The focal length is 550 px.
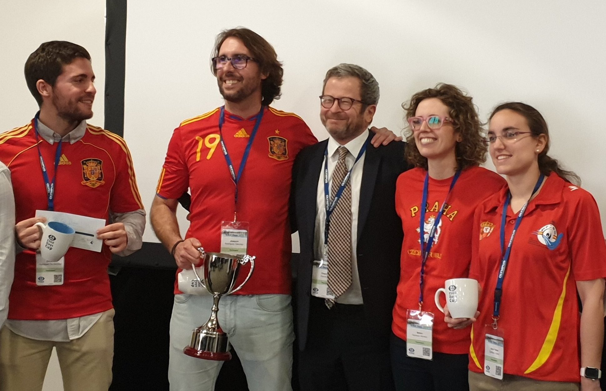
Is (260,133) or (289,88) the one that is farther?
(289,88)

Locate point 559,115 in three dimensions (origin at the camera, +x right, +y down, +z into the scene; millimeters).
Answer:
(1175, -365, 2539)

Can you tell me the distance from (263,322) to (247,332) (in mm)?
81

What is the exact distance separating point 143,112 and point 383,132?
1.58m

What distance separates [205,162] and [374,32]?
3.72ft

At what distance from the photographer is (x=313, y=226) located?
7.59ft

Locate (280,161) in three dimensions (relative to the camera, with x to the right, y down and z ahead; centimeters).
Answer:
(-10, -15, 251)

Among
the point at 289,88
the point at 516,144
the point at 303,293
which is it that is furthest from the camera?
the point at 289,88

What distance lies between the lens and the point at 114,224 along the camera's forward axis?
2.35 m

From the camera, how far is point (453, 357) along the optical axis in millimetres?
2051

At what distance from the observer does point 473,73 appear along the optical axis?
8.80 ft

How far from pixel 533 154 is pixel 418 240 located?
52 centimetres

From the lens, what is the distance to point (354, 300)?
2258 mm

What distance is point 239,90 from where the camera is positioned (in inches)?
97.1

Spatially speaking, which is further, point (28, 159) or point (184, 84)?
point (184, 84)

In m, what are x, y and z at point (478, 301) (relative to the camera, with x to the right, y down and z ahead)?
(0.64, 0.38, 2.00)

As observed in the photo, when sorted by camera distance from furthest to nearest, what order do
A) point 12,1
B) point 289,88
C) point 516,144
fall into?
point 12,1 > point 289,88 > point 516,144

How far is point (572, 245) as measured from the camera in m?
1.85

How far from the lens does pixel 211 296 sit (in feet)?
7.86

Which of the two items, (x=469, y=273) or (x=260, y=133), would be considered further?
(x=260, y=133)

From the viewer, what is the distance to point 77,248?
2332mm

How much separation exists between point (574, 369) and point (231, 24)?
2.42 meters

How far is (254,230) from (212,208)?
22 cm
